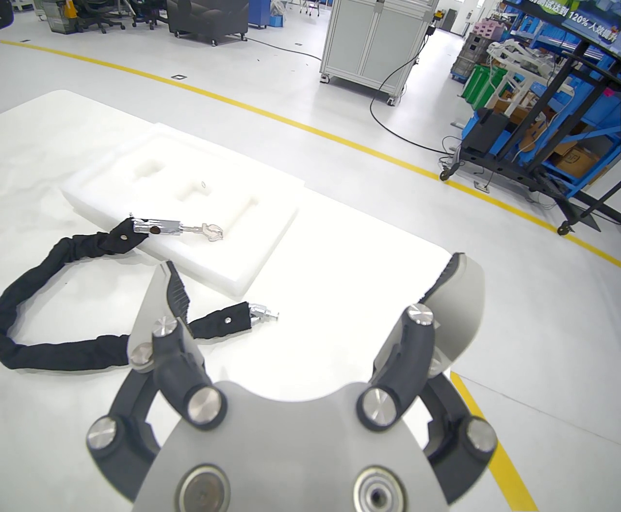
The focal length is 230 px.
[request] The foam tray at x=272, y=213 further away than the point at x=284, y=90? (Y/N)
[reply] N
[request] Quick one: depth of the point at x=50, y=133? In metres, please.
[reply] 0.430 m
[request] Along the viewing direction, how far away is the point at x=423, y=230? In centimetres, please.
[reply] 135.3 cm
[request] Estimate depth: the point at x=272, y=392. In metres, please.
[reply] 0.243 m
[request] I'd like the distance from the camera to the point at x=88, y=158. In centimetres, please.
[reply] 39.9 cm
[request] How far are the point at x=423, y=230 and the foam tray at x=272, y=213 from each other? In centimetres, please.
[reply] 126.5 cm
